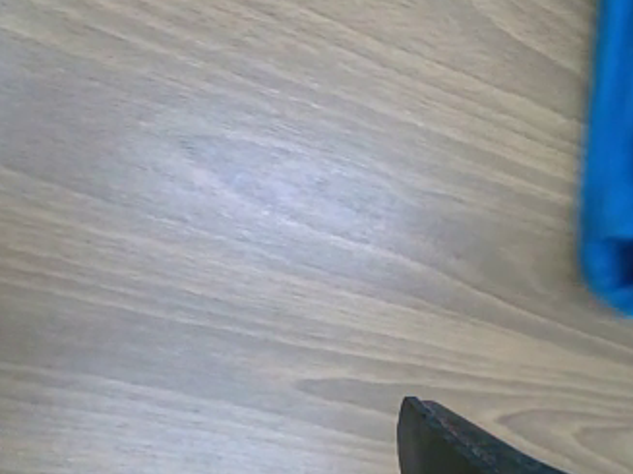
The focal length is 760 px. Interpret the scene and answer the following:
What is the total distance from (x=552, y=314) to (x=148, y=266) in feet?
0.57

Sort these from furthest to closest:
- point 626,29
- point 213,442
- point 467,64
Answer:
point 626,29 → point 467,64 → point 213,442

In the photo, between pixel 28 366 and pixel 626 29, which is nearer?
pixel 28 366

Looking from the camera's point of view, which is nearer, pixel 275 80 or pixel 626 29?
pixel 275 80

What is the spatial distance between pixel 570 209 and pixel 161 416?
18.5 centimetres

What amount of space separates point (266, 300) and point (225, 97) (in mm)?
68

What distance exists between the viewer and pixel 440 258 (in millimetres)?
293

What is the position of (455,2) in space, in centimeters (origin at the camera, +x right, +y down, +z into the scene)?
(4.8, -8.1, 28.6)

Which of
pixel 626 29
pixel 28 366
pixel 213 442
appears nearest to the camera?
pixel 28 366

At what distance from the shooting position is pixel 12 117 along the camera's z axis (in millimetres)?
214

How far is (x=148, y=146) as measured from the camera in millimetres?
234

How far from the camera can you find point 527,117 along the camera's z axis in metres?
0.31

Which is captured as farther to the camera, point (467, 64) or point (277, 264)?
point (467, 64)

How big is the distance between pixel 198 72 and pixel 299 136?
4.0 centimetres

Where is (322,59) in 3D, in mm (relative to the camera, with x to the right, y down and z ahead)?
(1, -58, 262)

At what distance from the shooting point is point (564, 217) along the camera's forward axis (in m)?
0.32

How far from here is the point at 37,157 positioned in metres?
0.22

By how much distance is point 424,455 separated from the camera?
0.14 meters

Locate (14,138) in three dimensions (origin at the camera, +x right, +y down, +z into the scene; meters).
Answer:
(-0.087, -0.029, 0.214)

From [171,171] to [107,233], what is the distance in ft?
0.09

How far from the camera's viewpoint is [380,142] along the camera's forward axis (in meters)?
0.28

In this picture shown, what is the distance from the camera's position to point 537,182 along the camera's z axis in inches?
12.32

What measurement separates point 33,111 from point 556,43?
0.652 ft
